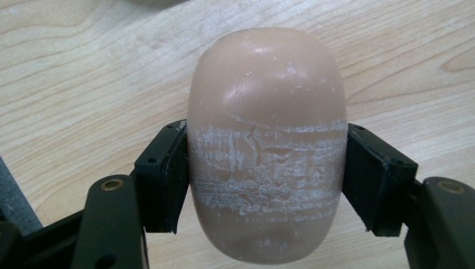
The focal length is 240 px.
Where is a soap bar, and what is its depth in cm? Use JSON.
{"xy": [268, 126], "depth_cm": 7.7}
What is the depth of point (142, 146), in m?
0.15
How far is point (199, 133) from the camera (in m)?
0.08
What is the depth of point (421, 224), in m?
0.07
